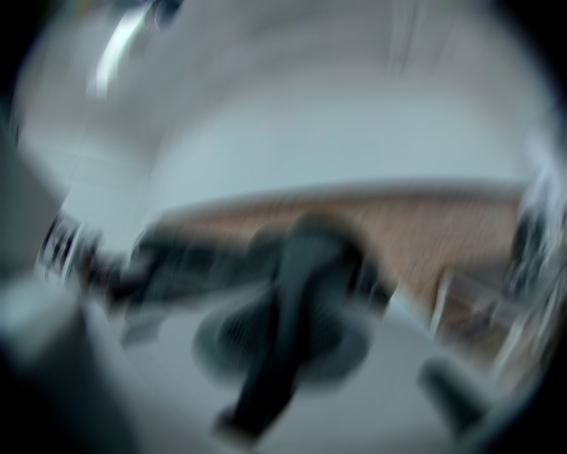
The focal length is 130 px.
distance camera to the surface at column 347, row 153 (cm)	81.3
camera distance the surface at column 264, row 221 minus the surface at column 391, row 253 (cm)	32.1
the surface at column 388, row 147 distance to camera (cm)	71.9
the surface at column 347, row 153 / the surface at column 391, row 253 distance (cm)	77.5
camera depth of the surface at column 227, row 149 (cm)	113.3
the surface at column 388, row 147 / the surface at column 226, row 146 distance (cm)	138.6
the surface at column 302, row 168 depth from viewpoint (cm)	91.3
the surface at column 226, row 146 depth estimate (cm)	113.9
